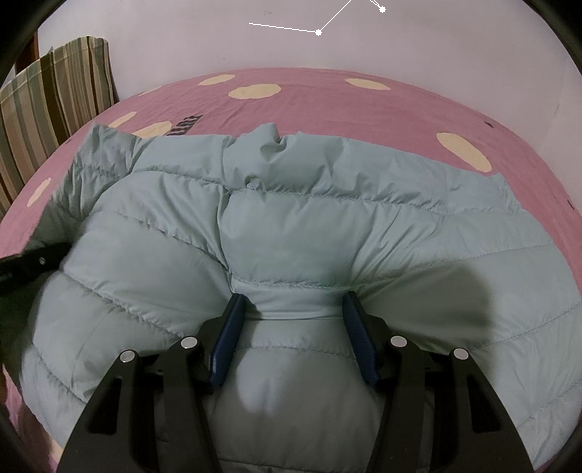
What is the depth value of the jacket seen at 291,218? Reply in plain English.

Roughly 12 centimetres.

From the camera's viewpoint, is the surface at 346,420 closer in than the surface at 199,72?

yes

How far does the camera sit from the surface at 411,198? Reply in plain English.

It's about 13 centimetres away.

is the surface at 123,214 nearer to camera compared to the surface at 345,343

no

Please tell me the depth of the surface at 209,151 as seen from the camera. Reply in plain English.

Maybe 15 centimetres.

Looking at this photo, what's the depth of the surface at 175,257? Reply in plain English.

12 centimetres, roughly.

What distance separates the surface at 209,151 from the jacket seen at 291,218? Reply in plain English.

9 centimetres

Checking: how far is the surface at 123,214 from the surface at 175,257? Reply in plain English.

It's about 7 centimetres.

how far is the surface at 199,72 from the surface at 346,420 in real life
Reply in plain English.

Best guess: 90 centimetres.

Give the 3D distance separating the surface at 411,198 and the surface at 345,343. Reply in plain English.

approx 10 centimetres

